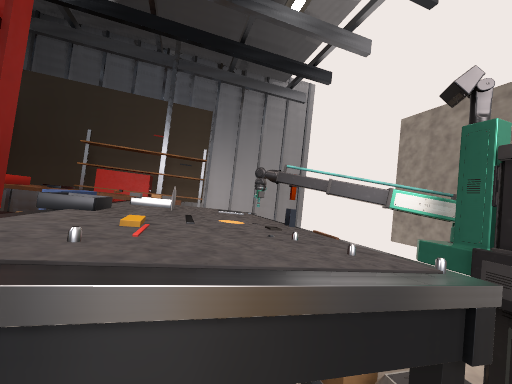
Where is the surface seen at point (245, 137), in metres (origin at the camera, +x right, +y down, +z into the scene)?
(-0.294, -1.525, 6.536)

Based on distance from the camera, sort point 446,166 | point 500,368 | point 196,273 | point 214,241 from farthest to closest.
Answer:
1. point 446,166
2. point 500,368
3. point 214,241
4. point 196,273

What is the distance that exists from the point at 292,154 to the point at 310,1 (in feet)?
12.05

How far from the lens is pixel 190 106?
6038 millimetres

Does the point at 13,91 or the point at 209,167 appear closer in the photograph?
the point at 13,91

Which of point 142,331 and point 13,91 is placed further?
point 13,91

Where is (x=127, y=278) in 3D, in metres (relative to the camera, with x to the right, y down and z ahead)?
(-0.187, 0.126, 0.339)

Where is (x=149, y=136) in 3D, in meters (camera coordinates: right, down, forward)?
(-2.558, -1.333, 5.611)

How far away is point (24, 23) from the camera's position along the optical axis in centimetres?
235.2

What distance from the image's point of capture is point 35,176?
194.45 inches

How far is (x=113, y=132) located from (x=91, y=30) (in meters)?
2.45

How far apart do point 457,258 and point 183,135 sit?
19.184ft

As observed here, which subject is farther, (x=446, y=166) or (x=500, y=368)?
(x=446, y=166)

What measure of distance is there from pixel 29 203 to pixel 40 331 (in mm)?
6644

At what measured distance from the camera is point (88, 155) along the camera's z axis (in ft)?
16.16

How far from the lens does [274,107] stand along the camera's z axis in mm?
6807

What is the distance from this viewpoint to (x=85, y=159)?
486.3 cm

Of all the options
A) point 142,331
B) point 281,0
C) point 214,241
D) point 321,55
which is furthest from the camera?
point 321,55

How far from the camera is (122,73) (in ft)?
18.46

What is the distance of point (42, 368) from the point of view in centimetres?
30.3

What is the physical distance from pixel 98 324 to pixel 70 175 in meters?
6.18

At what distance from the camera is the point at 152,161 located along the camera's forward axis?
5.63m

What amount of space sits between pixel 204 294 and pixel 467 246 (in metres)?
0.96
